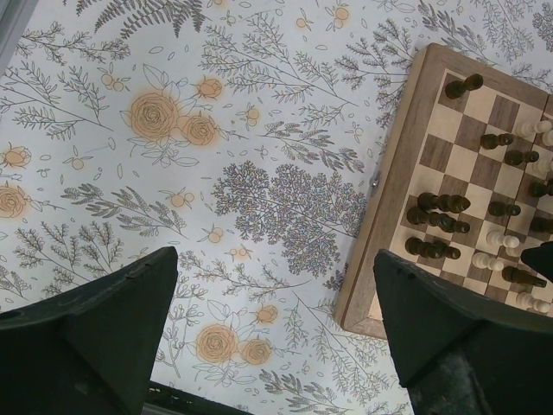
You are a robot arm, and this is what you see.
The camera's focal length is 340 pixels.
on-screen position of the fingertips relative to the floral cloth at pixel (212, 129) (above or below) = below
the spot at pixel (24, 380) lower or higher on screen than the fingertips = lower
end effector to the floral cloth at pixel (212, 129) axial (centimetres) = 17.4
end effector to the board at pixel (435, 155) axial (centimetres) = 17.1
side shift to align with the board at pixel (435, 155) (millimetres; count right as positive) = 154
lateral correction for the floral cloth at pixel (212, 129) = left
